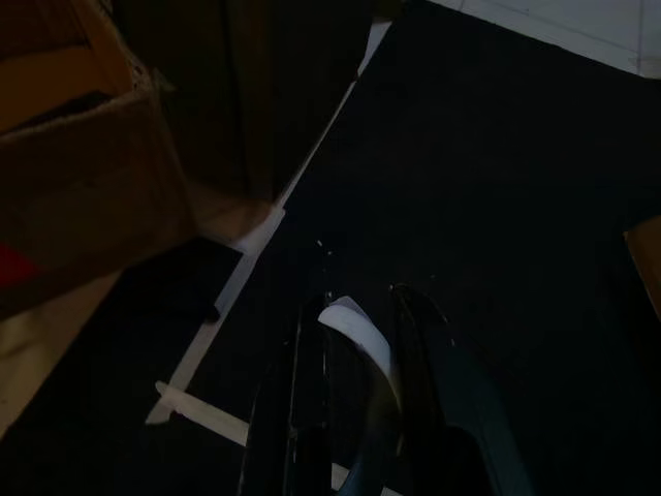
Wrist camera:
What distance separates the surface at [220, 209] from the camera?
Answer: 81.2cm
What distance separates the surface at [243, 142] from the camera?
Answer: 64.8cm
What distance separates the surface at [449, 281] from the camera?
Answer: 79.3cm
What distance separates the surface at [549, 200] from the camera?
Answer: 91.2cm
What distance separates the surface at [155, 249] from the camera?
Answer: 35.9cm
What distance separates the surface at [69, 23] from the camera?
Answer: 43.3cm
